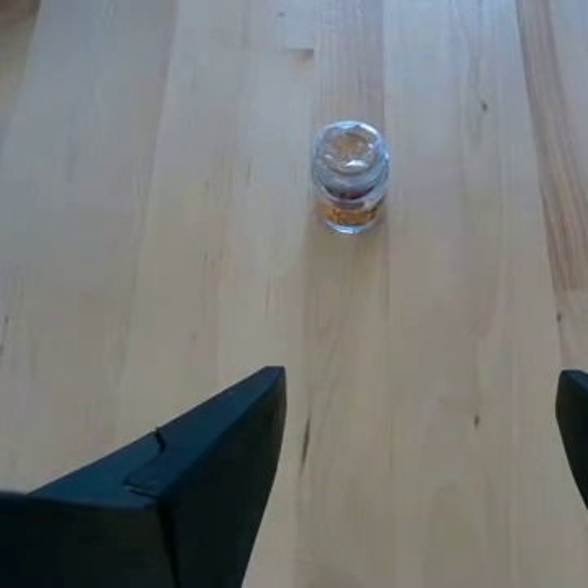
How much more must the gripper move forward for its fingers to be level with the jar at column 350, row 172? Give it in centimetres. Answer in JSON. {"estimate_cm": 17.0}
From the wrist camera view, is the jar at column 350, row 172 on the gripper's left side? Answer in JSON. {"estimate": true}
